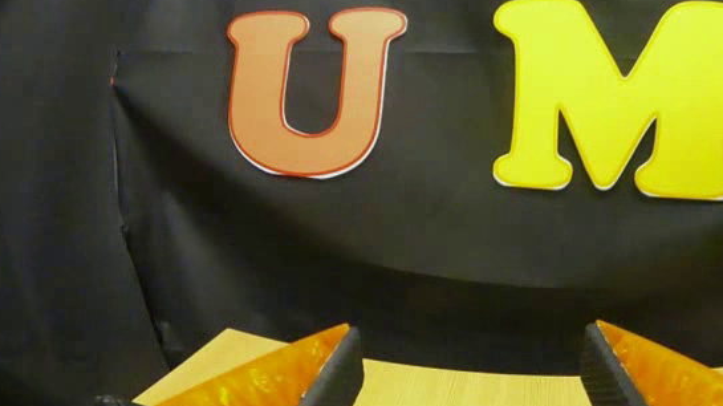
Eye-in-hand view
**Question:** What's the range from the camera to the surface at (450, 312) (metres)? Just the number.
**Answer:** 0.605

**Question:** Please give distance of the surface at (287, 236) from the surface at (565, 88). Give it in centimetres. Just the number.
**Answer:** 47.5

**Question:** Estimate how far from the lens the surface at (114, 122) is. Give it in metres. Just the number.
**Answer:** 0.732

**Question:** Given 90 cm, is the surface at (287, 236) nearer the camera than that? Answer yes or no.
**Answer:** Yes

